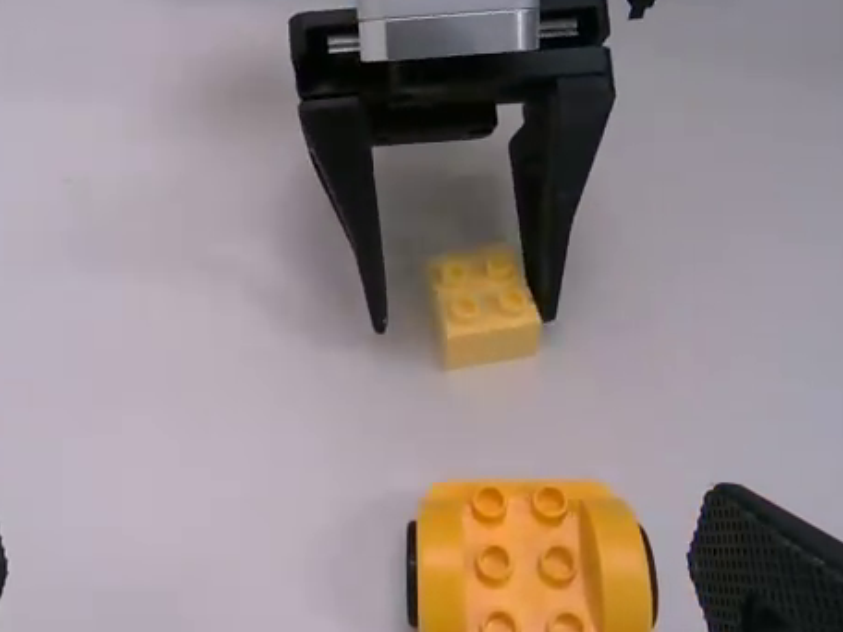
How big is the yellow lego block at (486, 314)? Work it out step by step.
Real size ≈ 4.0 cm
Edges: (476, 251), (495, 361)
Size in pixels = sqrt((495 - 476)^2 + (361 - 251)^2) = 112 px
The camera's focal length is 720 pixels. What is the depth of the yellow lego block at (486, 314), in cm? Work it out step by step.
Depth = focal length * real size / size in pixels = 720 * 4.0 / 112 = 25.7 cm
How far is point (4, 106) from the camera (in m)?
0.392
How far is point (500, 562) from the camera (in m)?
0.182
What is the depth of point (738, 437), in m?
0.222
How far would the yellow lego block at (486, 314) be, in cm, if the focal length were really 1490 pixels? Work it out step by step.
Depth = focal length * real size / size in pixels = 1490 * 4.0 / 112 = 53.2 cm
